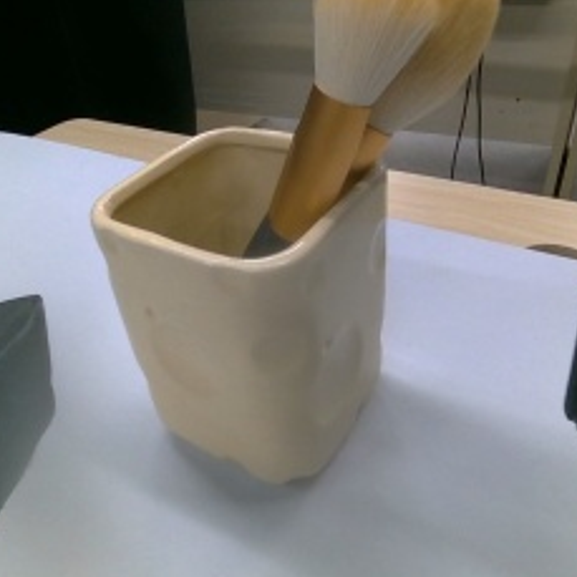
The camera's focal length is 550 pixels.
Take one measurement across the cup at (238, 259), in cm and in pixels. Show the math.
Physical size ~ 13.0 cm
Edge pixels: (238, 129), (238, 462)
Apparent size = 462 - 129 = 333 px
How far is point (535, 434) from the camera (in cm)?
21.8
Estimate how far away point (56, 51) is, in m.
1.048
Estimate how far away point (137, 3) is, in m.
1.143
